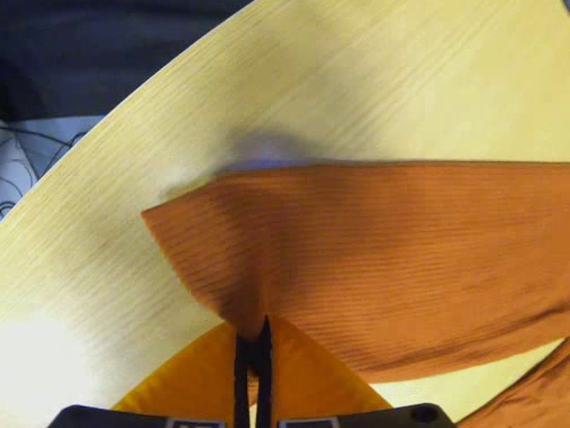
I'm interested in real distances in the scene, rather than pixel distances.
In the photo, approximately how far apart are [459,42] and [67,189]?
0.227m

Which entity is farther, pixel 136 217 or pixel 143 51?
pixel 143 51

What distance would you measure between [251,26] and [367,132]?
81 mm

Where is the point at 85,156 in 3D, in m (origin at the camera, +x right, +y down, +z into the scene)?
(-0.092, -0.029, 0.147)

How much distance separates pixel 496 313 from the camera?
0.195m

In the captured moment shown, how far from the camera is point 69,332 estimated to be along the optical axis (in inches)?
6.14

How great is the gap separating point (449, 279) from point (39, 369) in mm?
238

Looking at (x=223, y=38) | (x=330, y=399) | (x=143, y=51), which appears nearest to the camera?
(x=330, y=399)

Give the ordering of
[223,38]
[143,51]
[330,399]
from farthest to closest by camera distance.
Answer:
[143,51] > [223,38] > [330,399]

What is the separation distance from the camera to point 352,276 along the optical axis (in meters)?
0.169

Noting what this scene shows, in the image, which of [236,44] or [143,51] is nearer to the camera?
[236,44]

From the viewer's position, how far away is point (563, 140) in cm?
18.9

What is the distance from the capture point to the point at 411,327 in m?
0.183

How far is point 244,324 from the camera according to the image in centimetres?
14.4

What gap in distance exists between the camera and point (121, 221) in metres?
0.154

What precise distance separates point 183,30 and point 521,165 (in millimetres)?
609

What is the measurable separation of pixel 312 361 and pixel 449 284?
0.107m

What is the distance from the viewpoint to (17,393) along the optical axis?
0.514 ft

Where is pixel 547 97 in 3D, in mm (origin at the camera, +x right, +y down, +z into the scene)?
(178, -81, 183)

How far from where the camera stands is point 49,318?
153 millimetres

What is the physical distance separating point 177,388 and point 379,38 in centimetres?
19.2

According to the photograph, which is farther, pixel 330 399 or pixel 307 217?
pixel 307 217

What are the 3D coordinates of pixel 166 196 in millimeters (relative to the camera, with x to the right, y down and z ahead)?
(-53, -8, 155)
